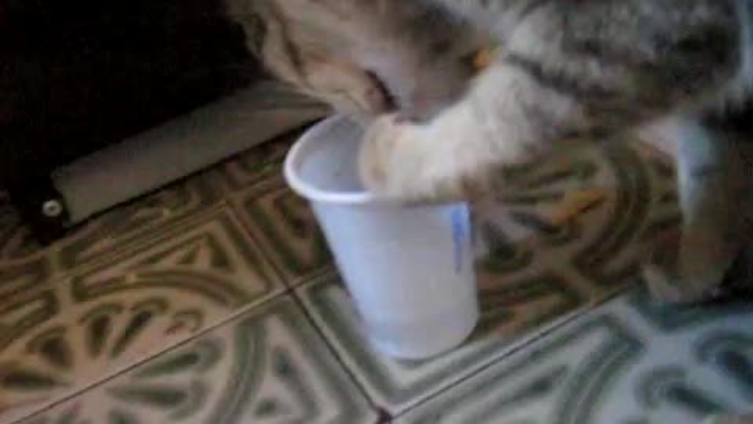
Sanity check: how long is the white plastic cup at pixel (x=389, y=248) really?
0.110 metres
